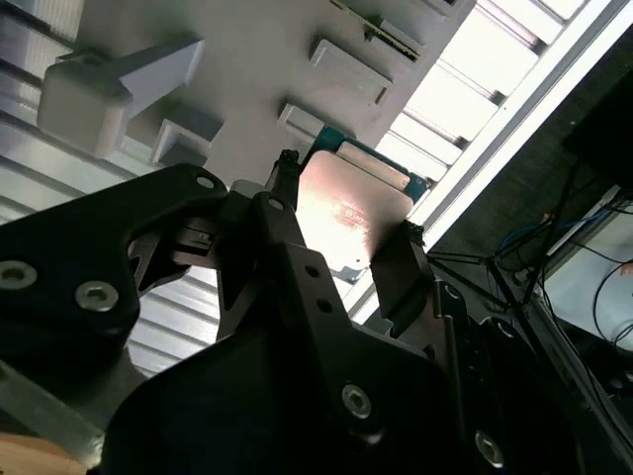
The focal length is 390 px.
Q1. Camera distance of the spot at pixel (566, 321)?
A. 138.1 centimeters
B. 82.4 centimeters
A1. A

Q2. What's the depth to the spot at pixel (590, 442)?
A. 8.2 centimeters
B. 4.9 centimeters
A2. A

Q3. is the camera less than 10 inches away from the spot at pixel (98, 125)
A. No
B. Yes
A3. B

